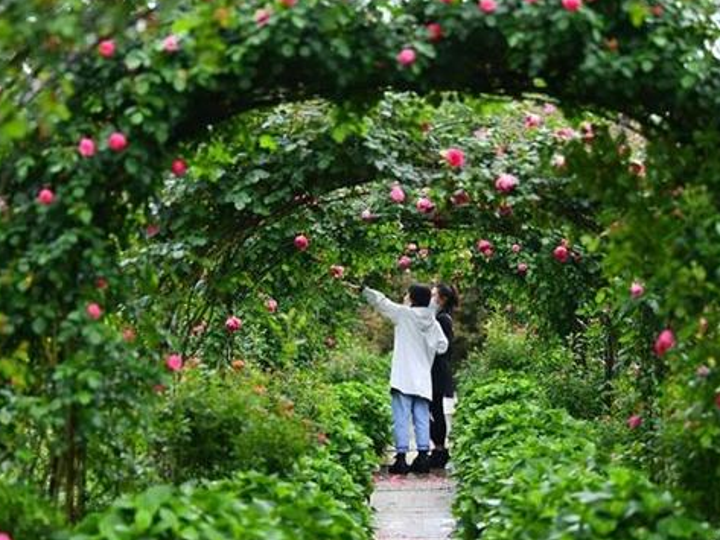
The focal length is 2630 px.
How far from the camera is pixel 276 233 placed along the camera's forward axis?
1593 centimetres

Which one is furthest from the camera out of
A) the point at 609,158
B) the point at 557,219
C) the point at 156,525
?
the point at 557,219

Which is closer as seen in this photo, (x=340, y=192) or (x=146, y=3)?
(x=146, y=3)

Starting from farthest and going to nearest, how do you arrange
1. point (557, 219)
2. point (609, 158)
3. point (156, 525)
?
point (557, 219) → point (609, 158) → point (156, 525)

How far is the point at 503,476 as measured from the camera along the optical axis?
11717mm

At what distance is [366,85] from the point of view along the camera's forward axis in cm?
881

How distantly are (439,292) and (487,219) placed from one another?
12.6 feet

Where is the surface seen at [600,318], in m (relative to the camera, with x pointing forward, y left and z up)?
(19.75, -1.81, -0.37)

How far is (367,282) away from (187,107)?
1978 cm

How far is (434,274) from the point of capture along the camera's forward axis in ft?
79.1

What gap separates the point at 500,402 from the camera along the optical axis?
20435mm

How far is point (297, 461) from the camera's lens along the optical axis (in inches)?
452

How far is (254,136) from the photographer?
40.2 ft

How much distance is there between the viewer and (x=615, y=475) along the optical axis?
882 centimetres

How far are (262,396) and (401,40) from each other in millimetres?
4245

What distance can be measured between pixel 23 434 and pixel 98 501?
912 millimetres

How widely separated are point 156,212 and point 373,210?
13.1ft

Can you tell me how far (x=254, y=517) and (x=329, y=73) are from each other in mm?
1468

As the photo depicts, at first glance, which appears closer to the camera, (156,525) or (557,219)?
(156,525)

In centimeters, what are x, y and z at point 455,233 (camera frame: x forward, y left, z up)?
(1956, -71, 27)

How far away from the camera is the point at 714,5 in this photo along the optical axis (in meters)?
8.72

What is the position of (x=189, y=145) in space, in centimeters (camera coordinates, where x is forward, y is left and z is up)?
(956, 62, 45)

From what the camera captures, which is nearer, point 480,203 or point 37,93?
point 37,93
